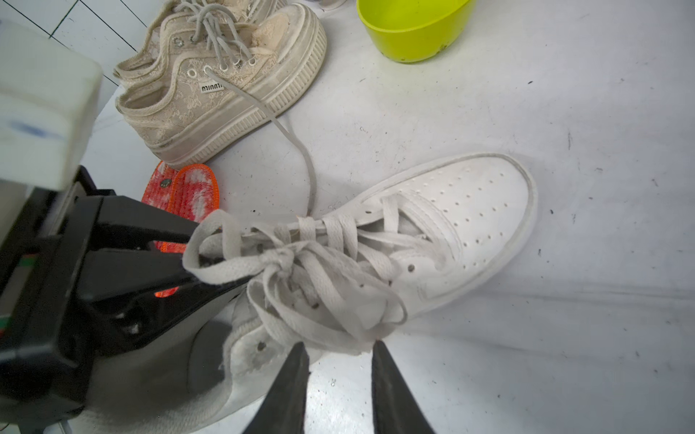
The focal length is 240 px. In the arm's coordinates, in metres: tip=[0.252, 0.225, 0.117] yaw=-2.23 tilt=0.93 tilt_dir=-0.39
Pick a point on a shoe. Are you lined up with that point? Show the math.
Shoe: pixel (469, 210)
Going straight down, the gripper lands at: (383, 345)
Error right in the image ≈ 0.065 m
Error up in the image ≈ 0.072 m
Image right, in the arm's axes = (cos(yaw), sin(yaw)) = (cos(-2.23), sin(-2.23)) = (-0.612, -0.790)
Image up, in the arm's axes = (-sin(yaw), cos(yaw)) = (0.790, -0.612)
Move = error right × image right + error up × image up = 0.065 × (-0.612, -0.790) + 0.072 × (0.790, -0.612) = (0.017, -0.095) m
New position = tip + move = (0.252, 0.225) + (0.017, -0.095) = (0.269, 0.130) m
Distance to move = √(0.017² + (-0.095)²) = 0.097 m
Lined up (within 0.02 m)? 0.097 ≥ 0.02, so no
